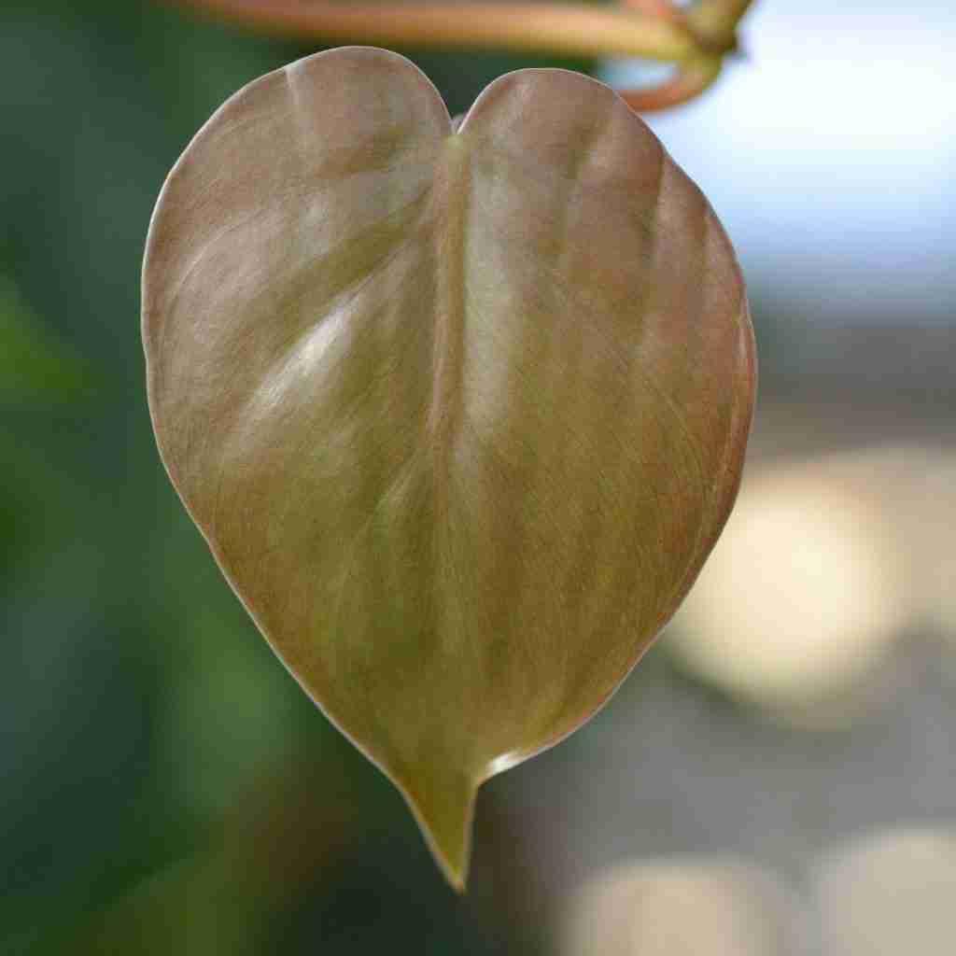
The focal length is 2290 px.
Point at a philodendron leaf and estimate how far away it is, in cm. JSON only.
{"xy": [447, 398], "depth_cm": 23.4}
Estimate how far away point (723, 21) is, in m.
0.307
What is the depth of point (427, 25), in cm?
32.7
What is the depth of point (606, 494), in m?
0.232
